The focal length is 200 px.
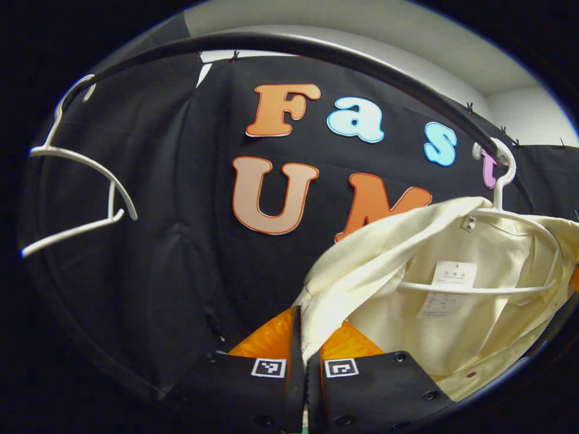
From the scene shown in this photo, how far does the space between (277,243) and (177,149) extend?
2.063 feet

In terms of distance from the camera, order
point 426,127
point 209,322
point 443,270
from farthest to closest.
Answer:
point 209,322 > point 426,127 > point 443,270

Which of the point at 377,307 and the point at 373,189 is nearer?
the point at 377,307

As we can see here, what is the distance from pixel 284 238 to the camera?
0.719 meters

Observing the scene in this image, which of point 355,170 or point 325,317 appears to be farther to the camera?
point 355,170

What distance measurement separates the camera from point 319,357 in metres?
0.074

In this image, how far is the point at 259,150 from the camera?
27.34 inches

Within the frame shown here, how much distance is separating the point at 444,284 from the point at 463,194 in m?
0.687

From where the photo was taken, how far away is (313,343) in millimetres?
85

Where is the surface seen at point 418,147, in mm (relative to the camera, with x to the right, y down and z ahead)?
(492, -313, 580)

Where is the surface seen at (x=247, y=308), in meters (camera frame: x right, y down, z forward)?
(-0.214, 0.507, 0.830)

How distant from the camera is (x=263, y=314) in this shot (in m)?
0.809

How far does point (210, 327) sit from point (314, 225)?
904mm

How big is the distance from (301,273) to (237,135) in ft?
2.228

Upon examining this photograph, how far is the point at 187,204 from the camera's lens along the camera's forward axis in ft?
2.493

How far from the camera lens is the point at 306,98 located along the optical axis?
0.651 metres

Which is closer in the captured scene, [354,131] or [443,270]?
[443,270]

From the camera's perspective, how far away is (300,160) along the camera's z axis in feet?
2.171

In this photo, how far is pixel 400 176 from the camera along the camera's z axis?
1.950 ft

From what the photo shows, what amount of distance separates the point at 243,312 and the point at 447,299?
93.0 centimetres

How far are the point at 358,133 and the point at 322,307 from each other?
69.7cm

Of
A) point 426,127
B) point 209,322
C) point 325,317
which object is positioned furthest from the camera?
point 209,322

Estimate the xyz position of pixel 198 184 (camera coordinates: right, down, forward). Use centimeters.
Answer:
(-40.2, -16.2, 76.7)
